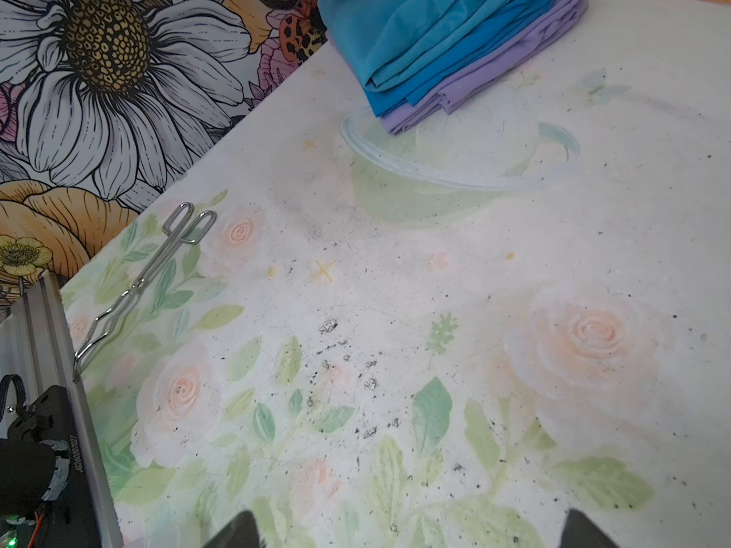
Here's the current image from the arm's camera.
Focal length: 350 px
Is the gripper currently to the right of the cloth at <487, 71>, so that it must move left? No
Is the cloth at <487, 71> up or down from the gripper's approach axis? Up
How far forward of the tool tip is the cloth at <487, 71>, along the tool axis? 14.8 inches
